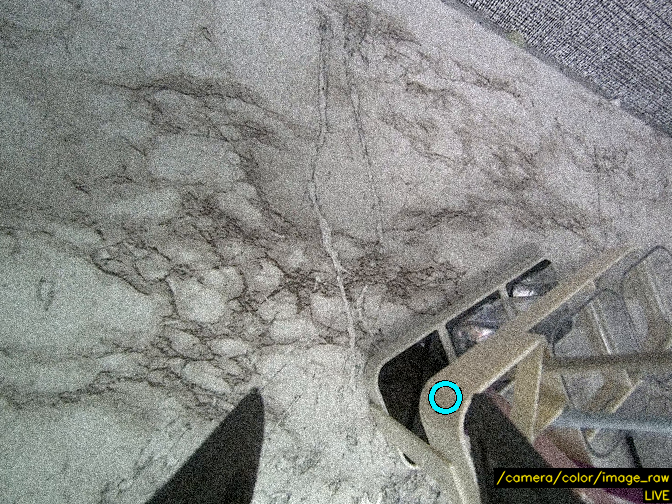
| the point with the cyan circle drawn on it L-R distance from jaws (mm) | right 41 |
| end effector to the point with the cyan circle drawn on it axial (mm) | 39 |
